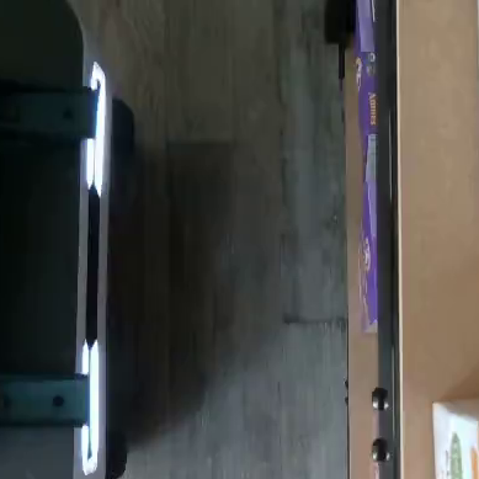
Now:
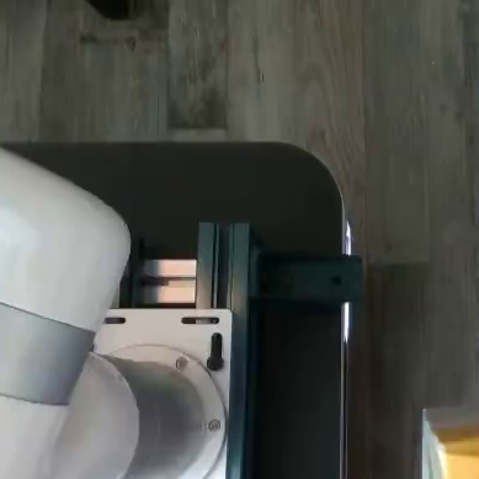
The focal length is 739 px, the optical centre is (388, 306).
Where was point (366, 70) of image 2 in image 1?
out of view
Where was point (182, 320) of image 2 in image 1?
out of view
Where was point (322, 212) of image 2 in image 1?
[60, 44]
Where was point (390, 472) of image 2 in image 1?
[189, 355]
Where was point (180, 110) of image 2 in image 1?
out of view
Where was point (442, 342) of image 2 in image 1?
[246, 224]
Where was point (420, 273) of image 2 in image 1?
[223, 153]
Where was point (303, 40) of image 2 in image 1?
out of view
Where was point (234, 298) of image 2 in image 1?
out of view
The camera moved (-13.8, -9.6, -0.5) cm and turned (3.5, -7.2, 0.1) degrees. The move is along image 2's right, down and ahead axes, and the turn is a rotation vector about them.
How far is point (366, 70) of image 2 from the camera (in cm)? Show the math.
Match in image 1: out of view, so can't triangulate
Estimated depth ≈ 107.9 cm
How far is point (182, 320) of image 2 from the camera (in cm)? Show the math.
Match in image 1: out of view, so can't triangulate
Estimated depth ≈ 61.1 cm
